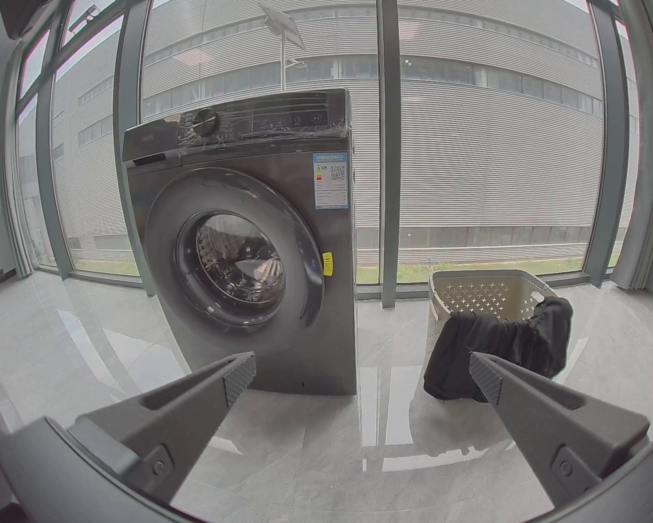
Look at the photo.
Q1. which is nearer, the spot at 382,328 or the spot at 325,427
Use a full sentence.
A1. Of the spot at 382,328 and the spot at 325,427, the camera is closer to the spot at 325,427.

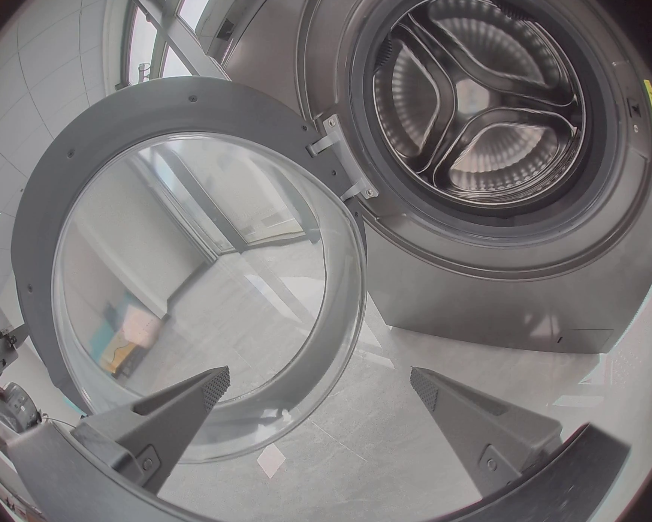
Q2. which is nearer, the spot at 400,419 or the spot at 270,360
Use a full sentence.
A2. Of the spot at 400,419 and the spot at 270,360, the camera is closer to the spot at 400,419.

